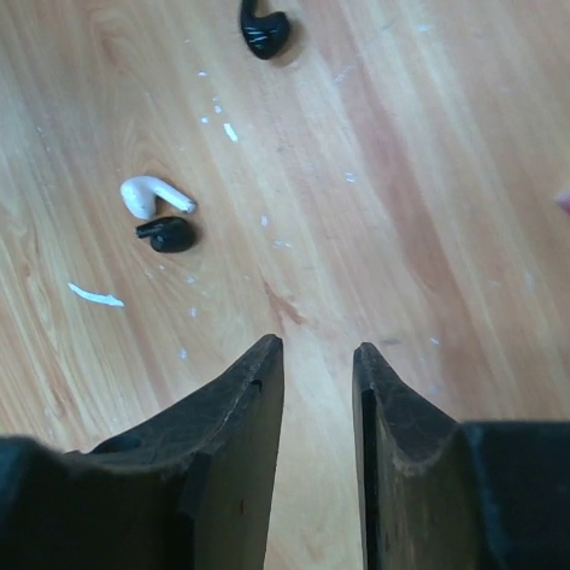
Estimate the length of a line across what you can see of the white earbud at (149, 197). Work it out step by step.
Real span: about 2.7 cm
Endpoints: (123, 197), (188, 197)
Span in the image = 188 - 123 = 65 px
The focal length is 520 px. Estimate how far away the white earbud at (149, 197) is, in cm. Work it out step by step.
Depth = focal length * real span / span in the image = 520 * 2.7 / 65 = 21.6 cm
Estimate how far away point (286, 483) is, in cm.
22.8
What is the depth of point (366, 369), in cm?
11.4
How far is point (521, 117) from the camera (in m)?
0.171
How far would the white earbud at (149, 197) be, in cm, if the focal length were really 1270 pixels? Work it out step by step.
Depth = focal length * real span / span in the image = 1270 * 2.7 / 65 = 52.8 cm
